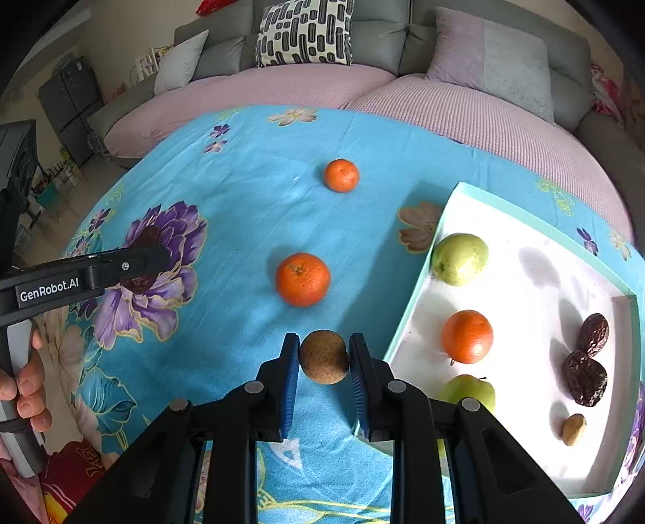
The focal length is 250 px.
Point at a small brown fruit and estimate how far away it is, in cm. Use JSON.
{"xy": [323, 356], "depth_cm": 10.6}
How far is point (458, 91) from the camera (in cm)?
41.1
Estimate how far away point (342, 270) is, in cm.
19.2
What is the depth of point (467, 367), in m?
0.14
